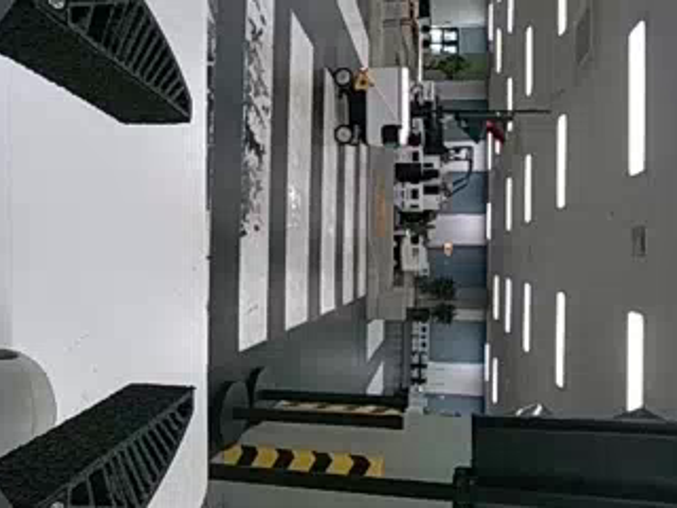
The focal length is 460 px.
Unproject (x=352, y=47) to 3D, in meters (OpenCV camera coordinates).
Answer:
(0.167, -2.424, 5.366)

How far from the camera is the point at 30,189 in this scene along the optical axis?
0.362 metres

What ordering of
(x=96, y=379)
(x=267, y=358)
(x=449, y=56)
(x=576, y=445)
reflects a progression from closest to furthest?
(x=96, y=379) < (x=576, y=445) < (x=267, y=358) < (x=449, y=56)

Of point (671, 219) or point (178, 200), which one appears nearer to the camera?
point (178, 200)

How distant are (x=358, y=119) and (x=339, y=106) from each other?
12.19 inches

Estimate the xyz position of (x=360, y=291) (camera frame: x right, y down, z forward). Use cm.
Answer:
(30.4, 49.2, 611.9)

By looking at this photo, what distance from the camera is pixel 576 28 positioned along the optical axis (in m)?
5.206

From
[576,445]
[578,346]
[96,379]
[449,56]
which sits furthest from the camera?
[449,56]

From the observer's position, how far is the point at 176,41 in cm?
54.5

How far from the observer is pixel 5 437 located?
0.297 meters

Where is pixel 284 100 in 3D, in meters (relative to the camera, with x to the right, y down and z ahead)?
(-0.359, -1.037, 3.120)

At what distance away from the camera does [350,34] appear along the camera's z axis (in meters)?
5.173

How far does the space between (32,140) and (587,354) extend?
5.560m

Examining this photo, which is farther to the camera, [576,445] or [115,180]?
[576,445]

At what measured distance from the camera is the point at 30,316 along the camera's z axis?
364 mm

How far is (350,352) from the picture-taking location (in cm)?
545.0

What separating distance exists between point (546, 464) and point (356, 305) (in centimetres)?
444.4

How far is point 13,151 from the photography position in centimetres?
34.8

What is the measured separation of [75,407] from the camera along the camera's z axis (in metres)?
0.406

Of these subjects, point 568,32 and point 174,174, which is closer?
point 174,174

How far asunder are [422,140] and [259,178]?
6.880 meters

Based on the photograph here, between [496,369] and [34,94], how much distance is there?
12492mm

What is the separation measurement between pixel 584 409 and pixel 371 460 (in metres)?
3.803
